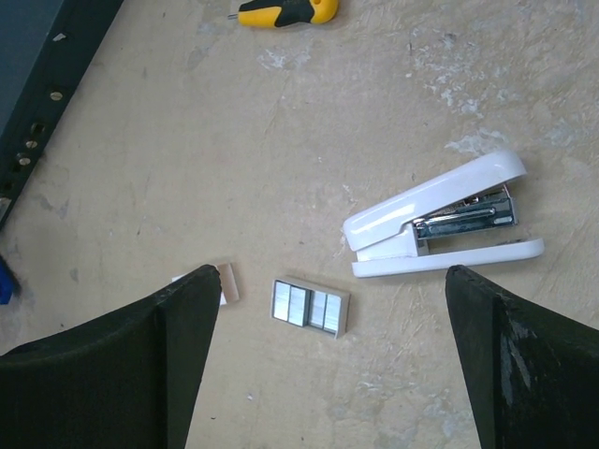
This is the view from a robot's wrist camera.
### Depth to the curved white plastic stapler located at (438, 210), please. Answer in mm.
210 mm

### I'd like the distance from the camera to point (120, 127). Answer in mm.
392 mm

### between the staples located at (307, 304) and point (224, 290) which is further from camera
point (224, 290)

